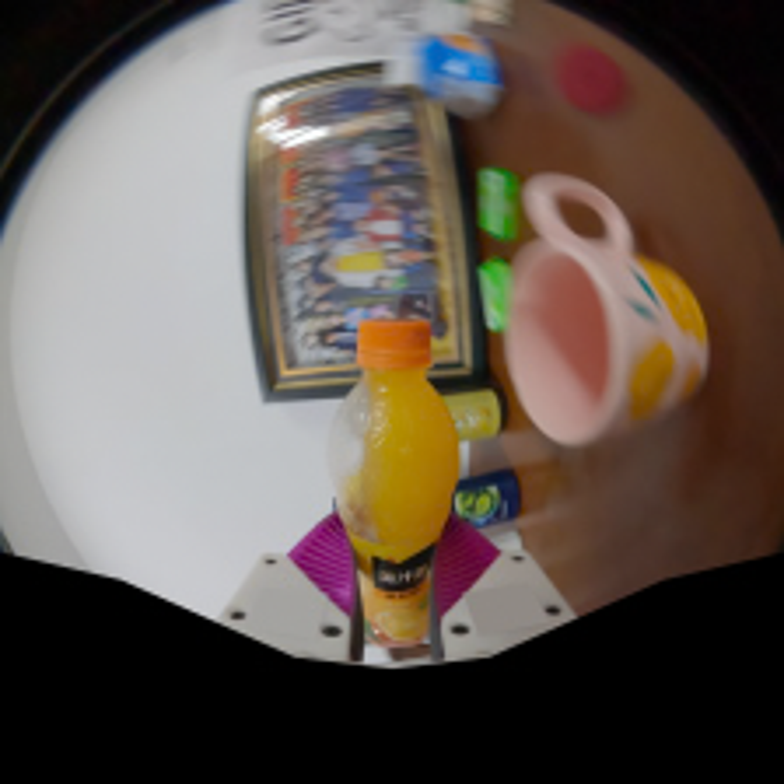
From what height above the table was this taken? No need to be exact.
7 inches
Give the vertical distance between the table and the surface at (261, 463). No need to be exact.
16 inches
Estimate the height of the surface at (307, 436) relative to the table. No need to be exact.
12 inches
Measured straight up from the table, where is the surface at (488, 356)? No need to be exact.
0 inches
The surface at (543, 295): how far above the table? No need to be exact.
3 inches
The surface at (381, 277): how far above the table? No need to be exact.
6 inches
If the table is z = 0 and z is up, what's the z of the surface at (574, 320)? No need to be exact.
3 inches
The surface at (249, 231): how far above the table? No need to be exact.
13 inches
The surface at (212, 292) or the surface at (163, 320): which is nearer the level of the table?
the surface at (212, 292)
